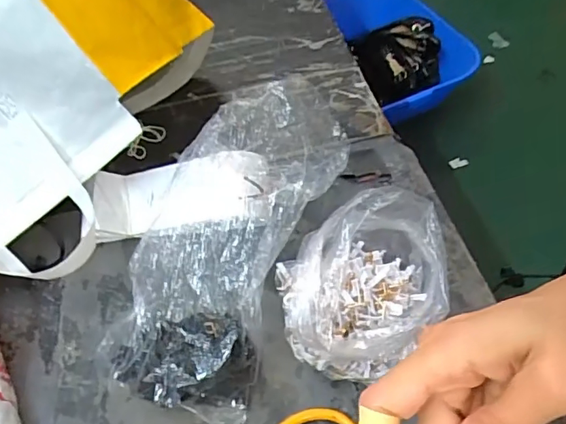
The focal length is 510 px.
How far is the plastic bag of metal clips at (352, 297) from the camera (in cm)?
44.8
